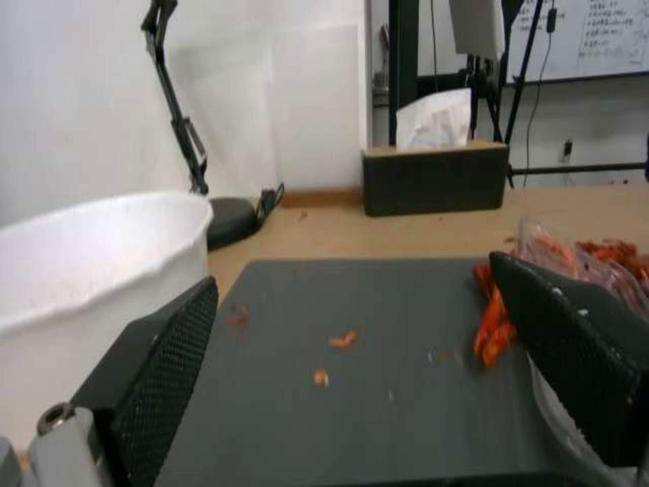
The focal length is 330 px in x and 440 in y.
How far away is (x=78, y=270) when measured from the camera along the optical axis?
36.6 centimetres

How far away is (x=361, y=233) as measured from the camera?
50.8cm

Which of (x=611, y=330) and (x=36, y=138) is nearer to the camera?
(x=611, y=330)

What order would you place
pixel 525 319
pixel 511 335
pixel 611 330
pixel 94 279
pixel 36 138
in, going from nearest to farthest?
pixel 611 330 < pixel 525 319 < pixel 511 335 < pixel 94 279 < pixel 36 138

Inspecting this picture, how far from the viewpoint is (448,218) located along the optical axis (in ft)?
1.718

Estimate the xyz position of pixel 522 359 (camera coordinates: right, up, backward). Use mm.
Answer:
(165, -71, -270)

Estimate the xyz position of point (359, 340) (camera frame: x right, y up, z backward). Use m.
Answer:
(0.034, -0.067, -0.311)

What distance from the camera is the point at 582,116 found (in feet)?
7.684

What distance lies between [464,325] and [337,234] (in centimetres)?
24.3

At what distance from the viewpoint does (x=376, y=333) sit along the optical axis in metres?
0.315

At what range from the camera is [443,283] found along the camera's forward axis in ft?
1.231

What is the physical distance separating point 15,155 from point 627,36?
9.806 feet

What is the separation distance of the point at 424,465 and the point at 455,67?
260.8 cm

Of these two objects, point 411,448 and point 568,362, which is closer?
point 568,362

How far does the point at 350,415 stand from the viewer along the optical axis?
24.6cm

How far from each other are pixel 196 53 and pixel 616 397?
698mm

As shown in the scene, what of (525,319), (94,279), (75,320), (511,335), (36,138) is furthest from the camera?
(36,138)

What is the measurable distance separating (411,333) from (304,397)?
11.3 centimetres

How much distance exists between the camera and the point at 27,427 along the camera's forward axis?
24.2 centimetres

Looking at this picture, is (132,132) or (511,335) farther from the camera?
(132,132)

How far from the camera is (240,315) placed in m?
0.363

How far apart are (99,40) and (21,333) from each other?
600 millimetres

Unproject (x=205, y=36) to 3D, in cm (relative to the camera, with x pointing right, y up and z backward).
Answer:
(-22.0, 29.3, -61.0)
